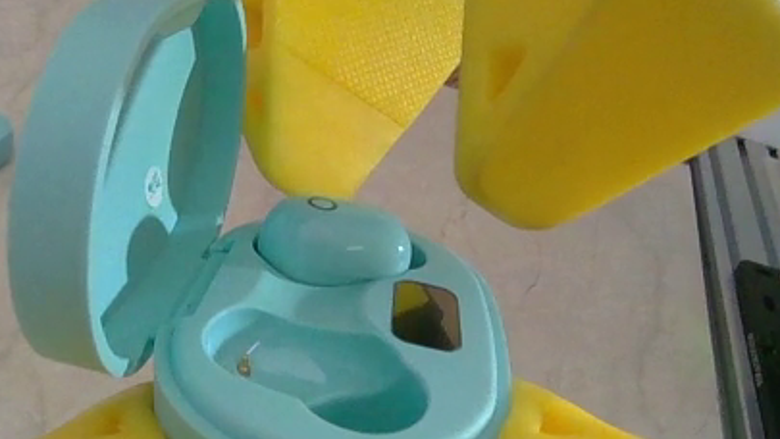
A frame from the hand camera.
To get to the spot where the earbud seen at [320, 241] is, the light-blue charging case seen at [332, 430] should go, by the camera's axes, 0.1 inches left, 0.5 inches up and 1.1 inches forward.
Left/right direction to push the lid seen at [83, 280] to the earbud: right.
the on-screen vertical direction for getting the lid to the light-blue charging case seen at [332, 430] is down
